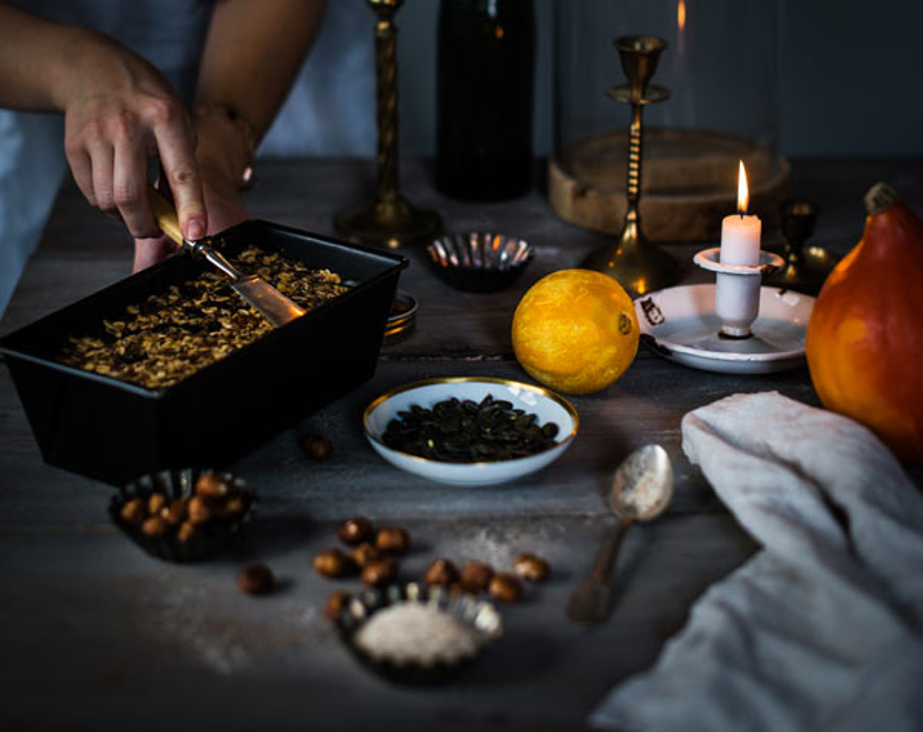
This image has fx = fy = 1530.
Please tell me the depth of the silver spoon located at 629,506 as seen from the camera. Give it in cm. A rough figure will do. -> 83 centimetres
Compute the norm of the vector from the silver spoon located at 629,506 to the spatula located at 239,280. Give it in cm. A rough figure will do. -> 28 centimetres
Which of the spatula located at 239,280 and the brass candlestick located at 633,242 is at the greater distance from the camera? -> The brass candlestick
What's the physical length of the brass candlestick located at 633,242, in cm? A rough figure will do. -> 19 centimetres
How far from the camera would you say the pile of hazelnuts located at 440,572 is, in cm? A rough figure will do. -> 78 centimetres
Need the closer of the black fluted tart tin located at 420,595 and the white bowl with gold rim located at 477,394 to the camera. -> The black fluted tart tin
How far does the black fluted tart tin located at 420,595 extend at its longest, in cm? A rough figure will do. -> 8 centimetres
